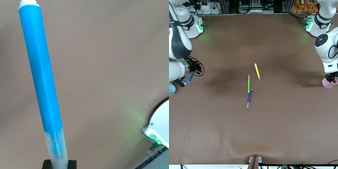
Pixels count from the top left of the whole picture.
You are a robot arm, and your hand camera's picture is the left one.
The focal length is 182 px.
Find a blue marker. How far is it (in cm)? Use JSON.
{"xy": [41, 80], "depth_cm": 13.0}
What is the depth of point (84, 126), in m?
0.47
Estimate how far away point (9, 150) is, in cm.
43.2
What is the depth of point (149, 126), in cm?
54.4
